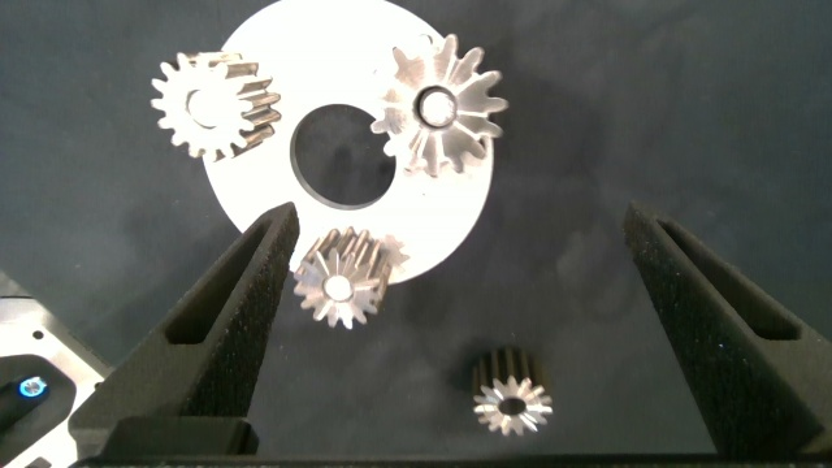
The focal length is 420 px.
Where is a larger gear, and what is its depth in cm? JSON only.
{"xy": [440, 104], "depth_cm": 15.2}
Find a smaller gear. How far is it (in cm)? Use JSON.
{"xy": [512, 401], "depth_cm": 22.7}
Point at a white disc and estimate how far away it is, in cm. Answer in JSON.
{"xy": [321, 43], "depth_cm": 17.6}
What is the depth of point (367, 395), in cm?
26.6
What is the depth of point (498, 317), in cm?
23.3
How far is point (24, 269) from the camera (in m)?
0.25
